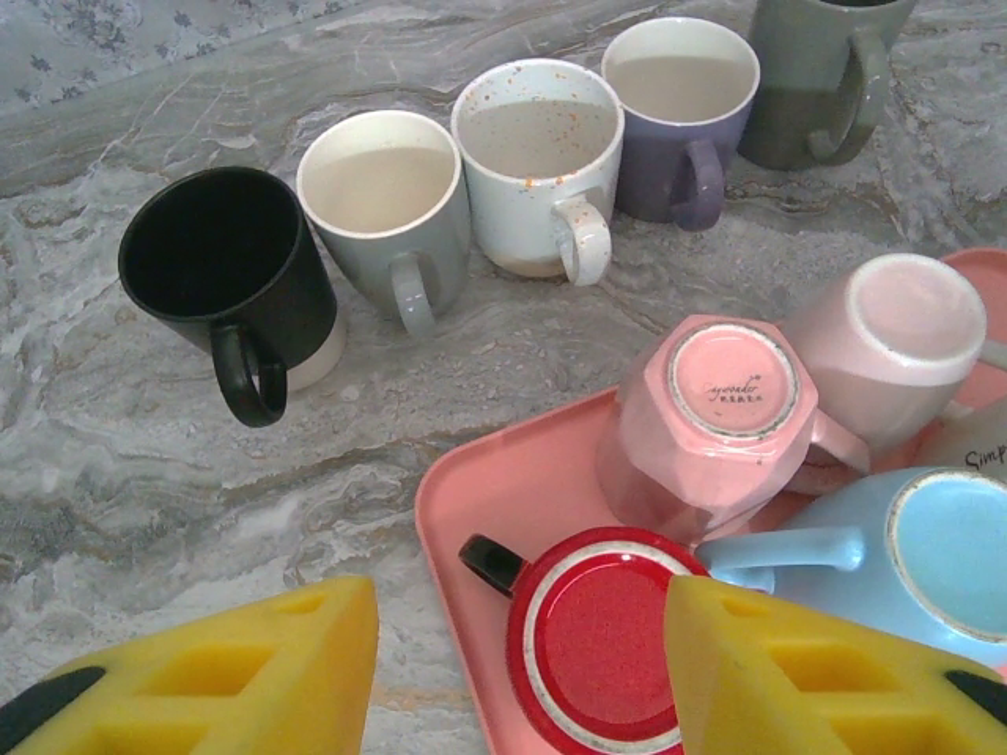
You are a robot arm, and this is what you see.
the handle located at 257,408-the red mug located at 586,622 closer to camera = the red mug
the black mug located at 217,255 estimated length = 12 centimeters
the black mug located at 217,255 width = 8 centimeters
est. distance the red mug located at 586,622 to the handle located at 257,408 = 17 centimeters
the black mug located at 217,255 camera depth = 33 centimeters
